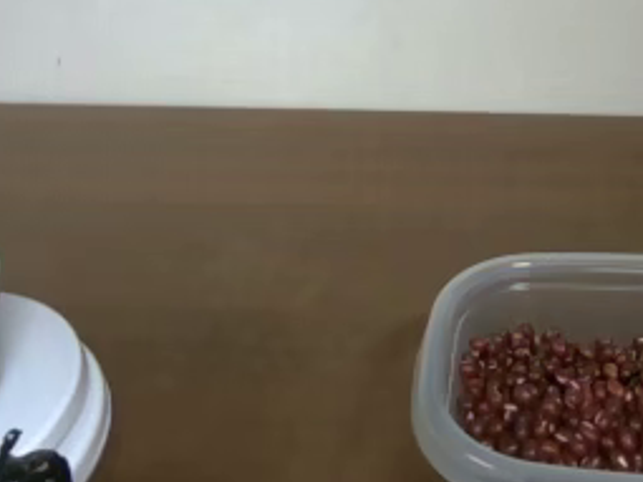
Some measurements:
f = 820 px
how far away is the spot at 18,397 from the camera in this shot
The camera sees the spot at 18,397 at a depth of 329 mm.
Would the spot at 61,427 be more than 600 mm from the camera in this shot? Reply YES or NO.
NO.
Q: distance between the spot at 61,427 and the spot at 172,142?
Taking depth into account, the spot at 61,427 and the spot at 172,142 are 317 mm apart.
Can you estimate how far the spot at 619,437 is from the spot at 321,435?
The distance of the spot at 321,435 from the spot at 619,437 is about 132 mm.
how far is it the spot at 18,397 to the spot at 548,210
The distance of the spot at 18,397 from the spot at 548,210 is about 299 mm.
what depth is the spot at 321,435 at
Along the camera's viewing axis, the spot at 321,435 is 347 mm out.
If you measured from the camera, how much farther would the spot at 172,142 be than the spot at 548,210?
With the spot at 548,210 set to zero depth, the spot at 172,142 sits at 127 mm.
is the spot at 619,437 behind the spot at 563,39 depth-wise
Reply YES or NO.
NO.
